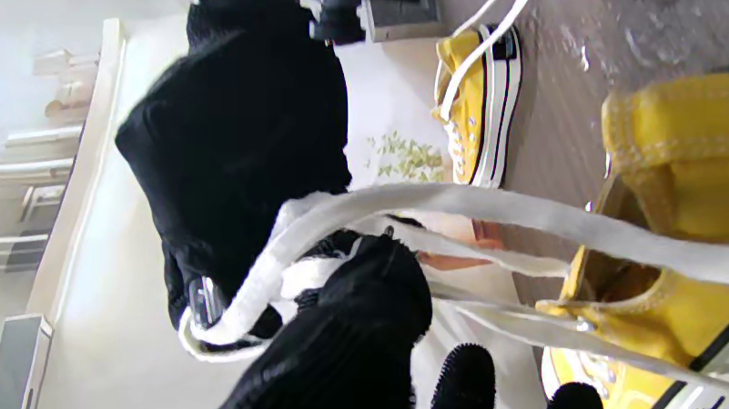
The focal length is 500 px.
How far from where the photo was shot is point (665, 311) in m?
0.116

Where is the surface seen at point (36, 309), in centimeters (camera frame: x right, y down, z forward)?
(-37.3, 12.3, 61.0)

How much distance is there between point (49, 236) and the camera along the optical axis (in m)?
0.668

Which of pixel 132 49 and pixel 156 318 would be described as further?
pixel 132 49

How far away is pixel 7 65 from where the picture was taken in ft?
2.729

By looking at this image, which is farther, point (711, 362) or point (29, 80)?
point (29, 80)

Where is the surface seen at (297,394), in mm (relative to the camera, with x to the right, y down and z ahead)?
(-8, 24, 64)

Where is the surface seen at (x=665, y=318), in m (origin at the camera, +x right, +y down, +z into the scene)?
(0.077, 0.029, 0.117)

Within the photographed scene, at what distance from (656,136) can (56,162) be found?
79.0 cm

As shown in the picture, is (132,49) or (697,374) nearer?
(697,374)

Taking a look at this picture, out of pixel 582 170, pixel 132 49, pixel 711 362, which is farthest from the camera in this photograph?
pixel 132 49

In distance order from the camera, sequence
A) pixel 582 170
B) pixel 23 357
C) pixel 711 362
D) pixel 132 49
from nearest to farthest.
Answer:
1. pixel 711 362
2. pixel 582 170
3. pixel 23 357
4. pixel 132 49

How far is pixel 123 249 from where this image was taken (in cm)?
64.1

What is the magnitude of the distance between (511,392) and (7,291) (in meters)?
0.598

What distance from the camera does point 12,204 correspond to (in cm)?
70.1

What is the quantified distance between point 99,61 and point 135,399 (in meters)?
0.519

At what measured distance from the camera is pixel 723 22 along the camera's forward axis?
152 millimetres

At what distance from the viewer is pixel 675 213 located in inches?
3.78

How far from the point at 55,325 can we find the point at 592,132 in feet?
2.004

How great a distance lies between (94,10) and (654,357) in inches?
37.88

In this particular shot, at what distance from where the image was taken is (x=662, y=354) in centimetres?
12.6

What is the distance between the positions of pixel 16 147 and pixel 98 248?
0.747 ft

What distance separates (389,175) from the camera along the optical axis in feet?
2.096
